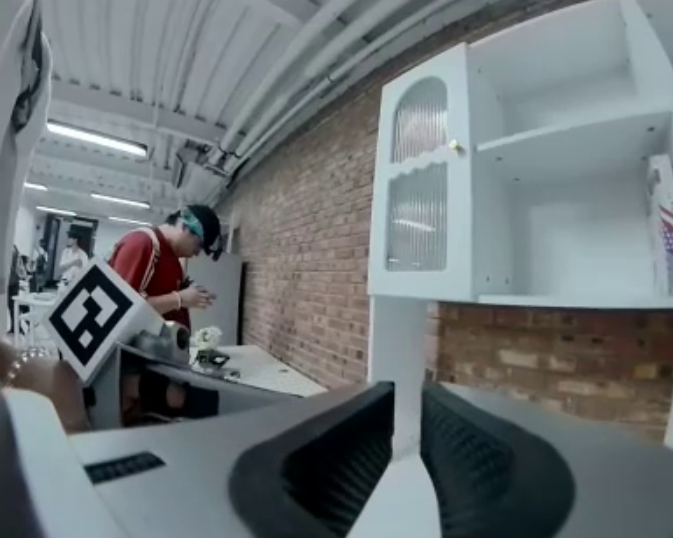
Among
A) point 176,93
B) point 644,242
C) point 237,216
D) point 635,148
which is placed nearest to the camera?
point 635,148

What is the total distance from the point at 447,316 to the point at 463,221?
1.475 feet

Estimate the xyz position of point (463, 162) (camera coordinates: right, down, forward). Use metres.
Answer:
(0.252, -0.220, 0.470)

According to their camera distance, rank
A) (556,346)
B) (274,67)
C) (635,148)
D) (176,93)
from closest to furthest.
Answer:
(635,148) < (556,346) < (274,67) < (176,93)

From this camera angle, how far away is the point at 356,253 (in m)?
1.240

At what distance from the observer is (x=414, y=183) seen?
584 millimetres

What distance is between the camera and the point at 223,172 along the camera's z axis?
10.098 feet

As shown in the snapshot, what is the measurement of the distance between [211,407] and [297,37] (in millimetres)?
1608

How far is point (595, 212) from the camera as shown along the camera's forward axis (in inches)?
16.46

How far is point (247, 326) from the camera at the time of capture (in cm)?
244.2

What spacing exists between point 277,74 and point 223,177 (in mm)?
2196

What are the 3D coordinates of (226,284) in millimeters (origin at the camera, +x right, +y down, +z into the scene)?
(-1012, 149, 2475)

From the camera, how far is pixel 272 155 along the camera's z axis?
8.054 feet

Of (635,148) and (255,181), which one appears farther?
(255,181)

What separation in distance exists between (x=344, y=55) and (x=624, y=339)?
5.801 ft

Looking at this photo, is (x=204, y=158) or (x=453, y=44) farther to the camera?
(x=204, y=158)

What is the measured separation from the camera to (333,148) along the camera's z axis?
5.008ft

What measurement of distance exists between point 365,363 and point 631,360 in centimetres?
96.2

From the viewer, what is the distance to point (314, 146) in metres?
1.745

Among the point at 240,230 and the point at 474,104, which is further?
the point at 240,230

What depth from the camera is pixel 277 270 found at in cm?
198.1

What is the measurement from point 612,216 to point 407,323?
2.001 ft

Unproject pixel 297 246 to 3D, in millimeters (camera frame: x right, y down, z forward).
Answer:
(-258, -146, 1756)
